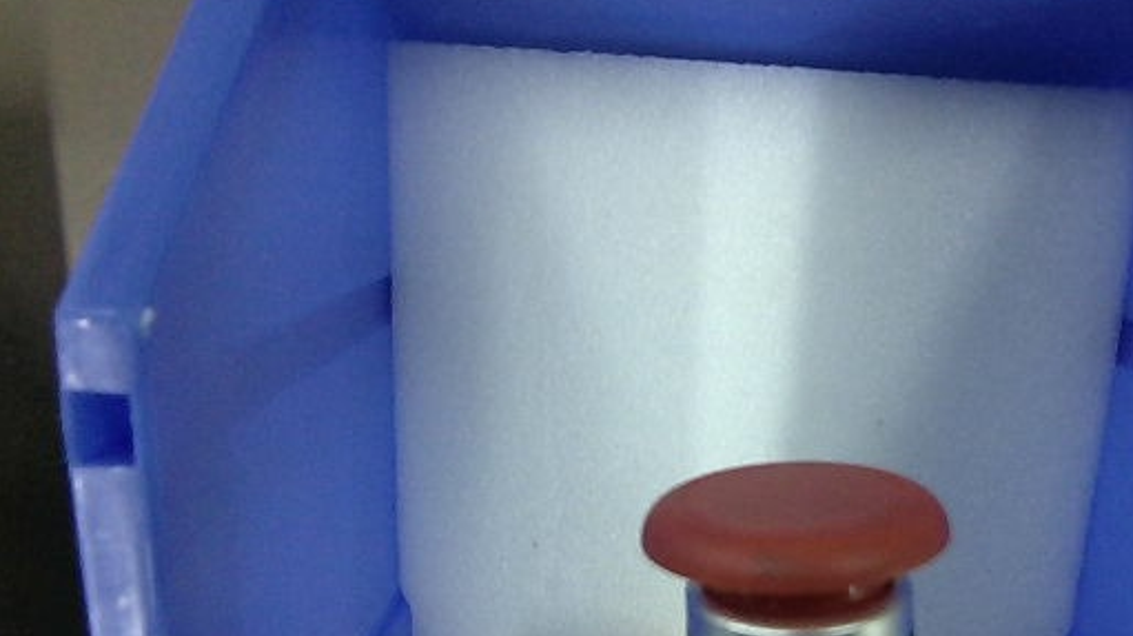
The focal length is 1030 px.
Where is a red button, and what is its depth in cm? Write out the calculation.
Location: (797, 537)
Opposite edges: (644, 544), (947, 544)
Span in the image = 947 - 644 = 303 px
Actual span ≈ 4.2 cm
Distance from the camera = focal length * actual span / span in the image = 1030 * 4.2 / 303 = 14.3 cm
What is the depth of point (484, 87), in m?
0.233
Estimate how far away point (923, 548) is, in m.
0.139
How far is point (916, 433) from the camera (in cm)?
25.5
